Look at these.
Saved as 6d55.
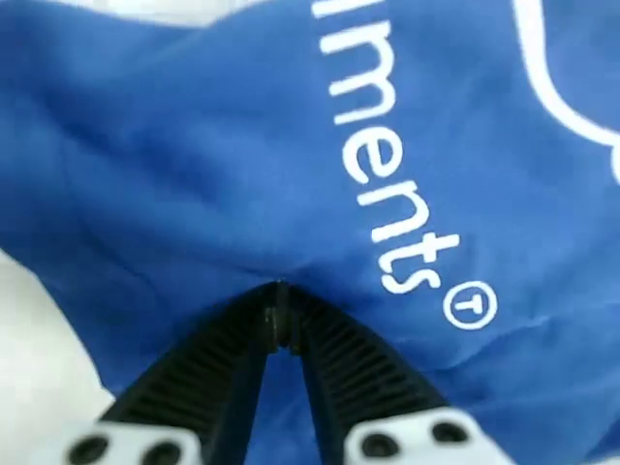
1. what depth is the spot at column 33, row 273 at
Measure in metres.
approx. 0.119 m
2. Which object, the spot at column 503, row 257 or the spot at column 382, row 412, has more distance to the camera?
the spot at column 503, row 257
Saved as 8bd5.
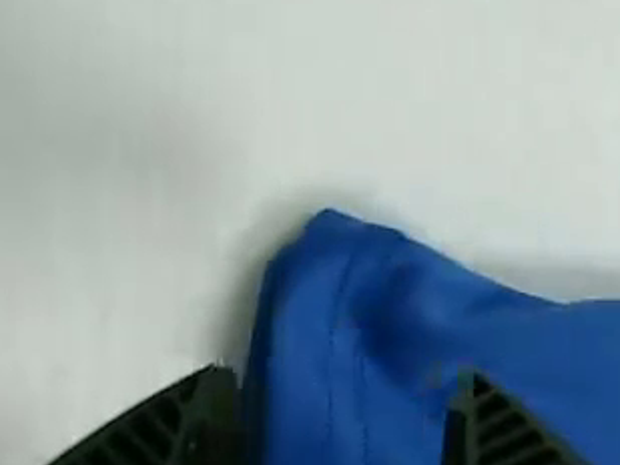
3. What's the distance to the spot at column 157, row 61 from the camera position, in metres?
approx. 0.161 m
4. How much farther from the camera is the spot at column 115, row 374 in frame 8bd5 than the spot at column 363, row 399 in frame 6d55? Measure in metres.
0.088 m
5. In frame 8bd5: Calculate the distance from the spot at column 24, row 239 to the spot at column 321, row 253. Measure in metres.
approx. 0.056 m
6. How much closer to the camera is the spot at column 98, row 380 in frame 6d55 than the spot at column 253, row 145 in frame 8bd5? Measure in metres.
0.030 m
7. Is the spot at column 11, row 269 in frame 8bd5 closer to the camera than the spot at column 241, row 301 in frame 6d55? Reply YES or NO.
NO
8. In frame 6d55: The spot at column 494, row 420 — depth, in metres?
approx. 0.153 m
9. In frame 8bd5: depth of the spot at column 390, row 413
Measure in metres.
approx. 0.164 m
